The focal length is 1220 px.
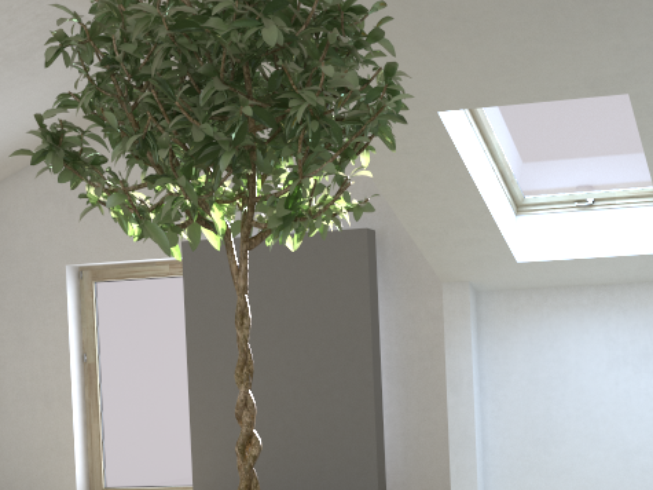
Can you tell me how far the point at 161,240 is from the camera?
8.26ft

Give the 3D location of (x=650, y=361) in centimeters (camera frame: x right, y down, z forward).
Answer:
(224, 79, 825)

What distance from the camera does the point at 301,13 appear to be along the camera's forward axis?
277 centimetres

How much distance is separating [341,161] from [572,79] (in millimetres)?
3898

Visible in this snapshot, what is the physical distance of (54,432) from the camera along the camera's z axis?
1100cm

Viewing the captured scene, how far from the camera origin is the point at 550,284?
336 inches

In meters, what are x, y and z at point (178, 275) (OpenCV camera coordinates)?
(-1.26, 0.28, 10.88)

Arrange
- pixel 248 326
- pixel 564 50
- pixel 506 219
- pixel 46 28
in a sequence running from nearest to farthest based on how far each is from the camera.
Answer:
pixel 248 326, pixel 564 50, pixel 506 219, pixel 46 28

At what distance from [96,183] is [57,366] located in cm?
872

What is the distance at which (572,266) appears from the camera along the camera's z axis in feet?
27.0

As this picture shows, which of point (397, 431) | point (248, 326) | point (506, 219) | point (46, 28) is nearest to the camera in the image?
point (248, 326)

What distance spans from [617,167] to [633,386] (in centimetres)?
158

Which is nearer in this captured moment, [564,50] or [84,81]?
[564,50]

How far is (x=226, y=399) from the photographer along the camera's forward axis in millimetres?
10054

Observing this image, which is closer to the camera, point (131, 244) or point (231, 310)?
point (231, 310)

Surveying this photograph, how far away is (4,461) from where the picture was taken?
11171 mm

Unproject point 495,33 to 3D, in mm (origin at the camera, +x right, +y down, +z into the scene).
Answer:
(831, -1029, 6096)

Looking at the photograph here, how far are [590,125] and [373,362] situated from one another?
302 centimetres

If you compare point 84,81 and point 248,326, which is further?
point 84,81

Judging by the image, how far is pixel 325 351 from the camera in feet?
32.0

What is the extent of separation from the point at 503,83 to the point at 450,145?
27.5 inches

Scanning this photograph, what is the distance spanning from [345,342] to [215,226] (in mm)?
7198

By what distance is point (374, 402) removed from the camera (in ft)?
31.4
